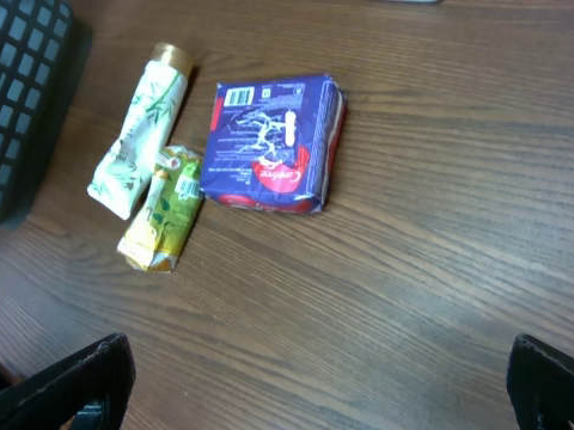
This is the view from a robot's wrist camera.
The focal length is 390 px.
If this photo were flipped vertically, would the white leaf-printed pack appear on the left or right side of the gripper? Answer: left
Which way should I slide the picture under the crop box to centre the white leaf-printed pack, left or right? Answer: right
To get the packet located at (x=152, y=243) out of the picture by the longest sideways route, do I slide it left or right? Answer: right
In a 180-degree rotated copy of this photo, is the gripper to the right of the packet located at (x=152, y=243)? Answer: no
